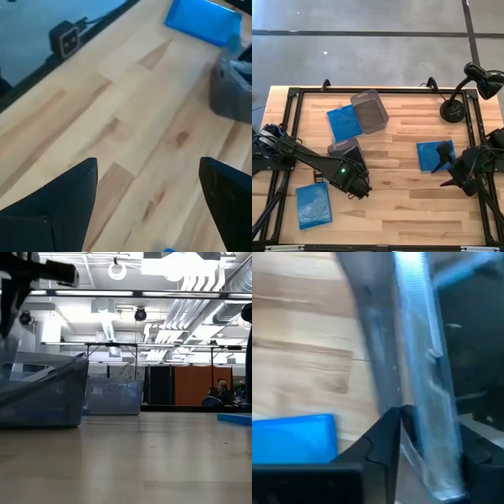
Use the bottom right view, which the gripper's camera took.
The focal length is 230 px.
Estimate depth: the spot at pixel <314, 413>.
around 9.3 in
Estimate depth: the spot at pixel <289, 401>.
around 9.5 in
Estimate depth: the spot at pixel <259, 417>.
around 9.7 in
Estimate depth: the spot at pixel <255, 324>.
around 9.7 in
